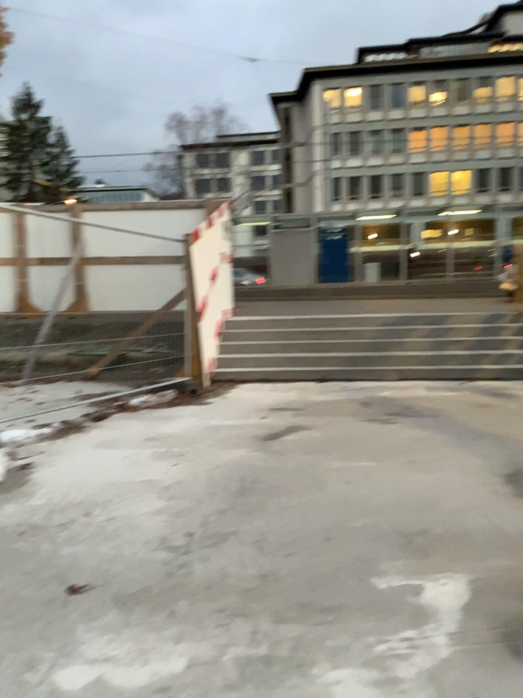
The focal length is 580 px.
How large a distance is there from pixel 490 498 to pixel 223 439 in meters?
2.23

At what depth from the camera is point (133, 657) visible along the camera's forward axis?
88.0 inches

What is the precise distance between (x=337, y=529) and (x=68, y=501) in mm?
1753

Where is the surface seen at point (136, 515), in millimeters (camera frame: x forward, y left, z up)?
(3512, 753, -1055)

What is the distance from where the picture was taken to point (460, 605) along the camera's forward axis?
98.5 inches

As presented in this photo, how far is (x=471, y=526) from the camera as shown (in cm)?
323

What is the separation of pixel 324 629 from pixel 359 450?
2.26 m

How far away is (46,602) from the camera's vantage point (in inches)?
103

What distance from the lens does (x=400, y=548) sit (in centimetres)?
302

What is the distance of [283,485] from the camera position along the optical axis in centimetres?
391

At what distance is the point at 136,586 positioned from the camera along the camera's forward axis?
274 cm

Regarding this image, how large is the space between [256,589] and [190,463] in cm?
178

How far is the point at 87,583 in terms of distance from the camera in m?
2.78

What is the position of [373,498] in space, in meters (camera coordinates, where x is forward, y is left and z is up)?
(3.64, -0.71, -0.99)

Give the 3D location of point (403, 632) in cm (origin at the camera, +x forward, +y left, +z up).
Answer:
(234, -58, -117)

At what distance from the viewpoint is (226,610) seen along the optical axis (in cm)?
252
